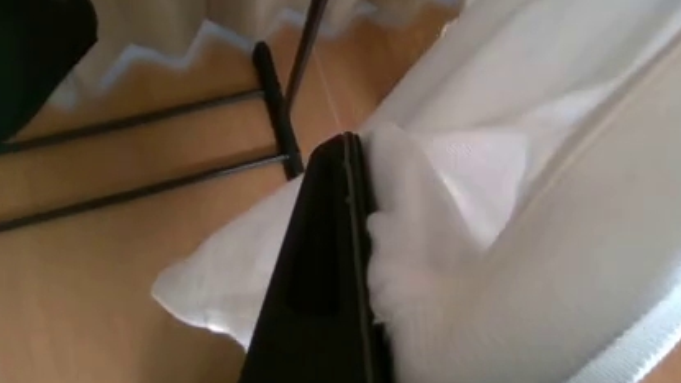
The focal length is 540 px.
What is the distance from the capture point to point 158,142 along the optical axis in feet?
4.11

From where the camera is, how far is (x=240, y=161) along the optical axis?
127.6 centimetres

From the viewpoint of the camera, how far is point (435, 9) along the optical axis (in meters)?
1.48

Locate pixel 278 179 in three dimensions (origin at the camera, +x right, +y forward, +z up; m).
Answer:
(-0.149, 1.283, 0.029)

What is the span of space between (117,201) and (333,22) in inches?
26.84

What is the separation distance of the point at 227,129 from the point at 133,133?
0.715 feet

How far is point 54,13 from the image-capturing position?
1.703ft

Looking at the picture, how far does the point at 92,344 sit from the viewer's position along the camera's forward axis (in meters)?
1.12

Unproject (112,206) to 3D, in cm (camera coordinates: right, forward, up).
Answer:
(-51.6, 120.1, -3.3)

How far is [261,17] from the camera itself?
3.969 ft

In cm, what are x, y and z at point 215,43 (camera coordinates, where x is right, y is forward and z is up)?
(-31.4, 133.8, 37.4)

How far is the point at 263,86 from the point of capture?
132.0 centimetres

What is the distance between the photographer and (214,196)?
124.8 cm

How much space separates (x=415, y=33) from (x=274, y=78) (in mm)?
413

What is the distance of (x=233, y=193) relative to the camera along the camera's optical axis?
125.9cm

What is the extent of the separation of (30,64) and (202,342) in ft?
2.58

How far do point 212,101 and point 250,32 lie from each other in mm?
189

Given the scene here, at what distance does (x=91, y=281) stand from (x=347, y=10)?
878 mm
